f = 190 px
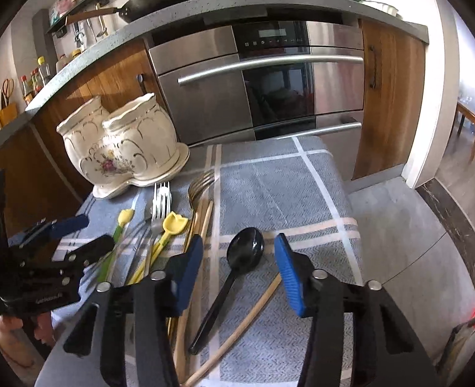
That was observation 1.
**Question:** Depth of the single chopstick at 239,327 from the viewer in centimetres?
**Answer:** about 11.3 cm

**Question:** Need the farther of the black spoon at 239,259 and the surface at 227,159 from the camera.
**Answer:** the surface at 227,159

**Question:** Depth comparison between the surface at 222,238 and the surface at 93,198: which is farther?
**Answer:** the surface at 93,198

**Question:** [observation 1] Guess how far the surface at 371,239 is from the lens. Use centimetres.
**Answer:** about 61.7 cm

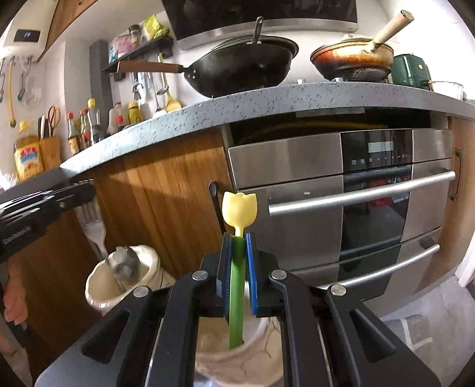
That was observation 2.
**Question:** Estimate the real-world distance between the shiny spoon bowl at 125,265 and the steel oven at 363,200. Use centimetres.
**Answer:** about 35.2 cm

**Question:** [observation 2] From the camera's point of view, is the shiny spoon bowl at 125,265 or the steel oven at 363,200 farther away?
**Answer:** the steel oven

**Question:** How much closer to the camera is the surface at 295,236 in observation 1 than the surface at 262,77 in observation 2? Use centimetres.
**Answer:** 29.0 cm

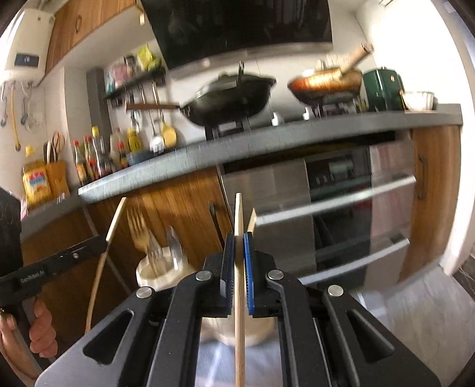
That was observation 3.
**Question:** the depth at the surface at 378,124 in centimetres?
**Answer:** about 34.9 cm

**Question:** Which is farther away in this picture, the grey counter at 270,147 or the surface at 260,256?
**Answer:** the grey counter at 270,147

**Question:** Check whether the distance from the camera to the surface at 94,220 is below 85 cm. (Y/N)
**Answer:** Y

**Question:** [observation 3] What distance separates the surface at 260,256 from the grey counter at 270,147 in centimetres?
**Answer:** about 32.0 cm

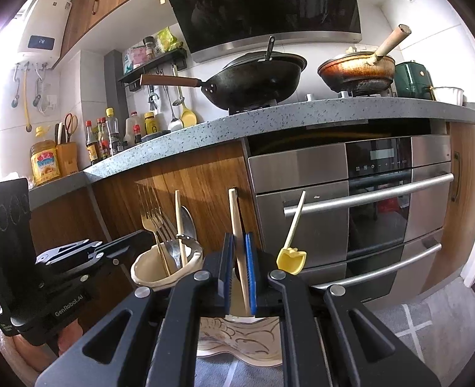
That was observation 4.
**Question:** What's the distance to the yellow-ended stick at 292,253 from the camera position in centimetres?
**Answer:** about 15.6 cm

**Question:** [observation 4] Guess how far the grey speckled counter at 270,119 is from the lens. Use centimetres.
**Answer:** about 30.7 cm

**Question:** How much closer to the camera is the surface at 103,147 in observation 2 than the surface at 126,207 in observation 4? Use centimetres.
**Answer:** 14.0 cm

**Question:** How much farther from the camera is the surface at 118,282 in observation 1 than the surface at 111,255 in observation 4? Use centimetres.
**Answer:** 4.0 cm

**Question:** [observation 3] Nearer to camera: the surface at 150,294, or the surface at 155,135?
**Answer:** the surface at 150,294

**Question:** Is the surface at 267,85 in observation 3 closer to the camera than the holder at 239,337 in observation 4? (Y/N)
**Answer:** N

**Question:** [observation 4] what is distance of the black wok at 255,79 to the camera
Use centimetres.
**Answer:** about 46.2 cm

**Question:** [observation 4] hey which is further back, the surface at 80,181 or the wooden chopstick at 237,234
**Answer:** the surface at 80,181

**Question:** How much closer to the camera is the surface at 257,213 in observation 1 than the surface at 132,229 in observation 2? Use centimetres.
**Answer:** 21.2 cm

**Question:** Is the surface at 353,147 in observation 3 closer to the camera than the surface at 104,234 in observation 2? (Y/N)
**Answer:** N

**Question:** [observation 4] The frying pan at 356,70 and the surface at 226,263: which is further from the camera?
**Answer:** the frying pan at 356,70

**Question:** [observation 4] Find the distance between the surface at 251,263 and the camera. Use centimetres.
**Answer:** about 8.8 cm

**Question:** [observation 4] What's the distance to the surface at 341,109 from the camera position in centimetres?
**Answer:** about 27.8 cm

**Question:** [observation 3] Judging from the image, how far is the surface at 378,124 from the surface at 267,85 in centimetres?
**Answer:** about 38.7 cm

